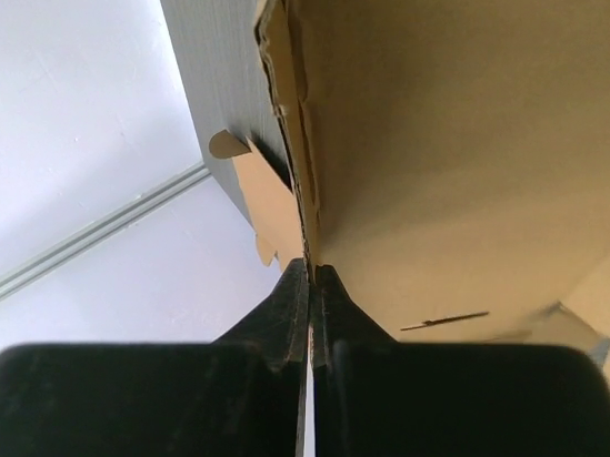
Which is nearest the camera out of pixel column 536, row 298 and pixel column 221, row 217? pixel column 536, row 298
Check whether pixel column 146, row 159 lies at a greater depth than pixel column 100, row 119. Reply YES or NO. YES
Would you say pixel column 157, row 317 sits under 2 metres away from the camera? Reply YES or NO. YES
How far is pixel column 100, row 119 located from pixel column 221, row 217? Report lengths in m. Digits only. 0.326
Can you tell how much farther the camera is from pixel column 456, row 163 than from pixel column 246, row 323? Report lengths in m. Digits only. 0.062
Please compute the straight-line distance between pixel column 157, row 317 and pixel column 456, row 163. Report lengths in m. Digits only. 0.789
